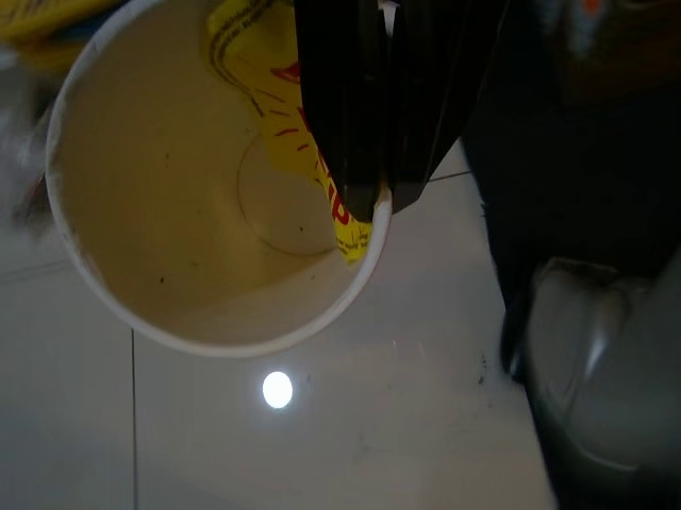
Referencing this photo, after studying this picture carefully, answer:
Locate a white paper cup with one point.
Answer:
(171, 223)

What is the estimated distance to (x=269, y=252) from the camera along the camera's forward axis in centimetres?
16.6

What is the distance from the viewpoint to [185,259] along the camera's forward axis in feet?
0.440

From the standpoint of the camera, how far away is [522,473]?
1.683 ft

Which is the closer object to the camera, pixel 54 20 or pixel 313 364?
pixel 54 20

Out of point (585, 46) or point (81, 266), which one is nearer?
point (81, 266)

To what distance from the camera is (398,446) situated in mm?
550

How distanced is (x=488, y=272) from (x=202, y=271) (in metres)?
0.502

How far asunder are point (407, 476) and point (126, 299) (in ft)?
1.755

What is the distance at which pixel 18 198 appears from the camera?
25.82 inches

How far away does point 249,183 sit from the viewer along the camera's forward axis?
0.164 metres

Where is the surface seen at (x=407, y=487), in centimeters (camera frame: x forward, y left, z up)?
(53.6, -8.4, -28.9)

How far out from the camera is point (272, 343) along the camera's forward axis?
0.091 meters

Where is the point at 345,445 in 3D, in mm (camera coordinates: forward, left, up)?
(559, -6, -245)

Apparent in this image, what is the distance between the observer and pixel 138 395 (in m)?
0.623

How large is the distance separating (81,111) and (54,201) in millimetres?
20

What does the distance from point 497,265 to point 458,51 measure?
0.548 meters

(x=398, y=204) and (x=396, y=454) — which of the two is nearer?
(x=398, y=204)
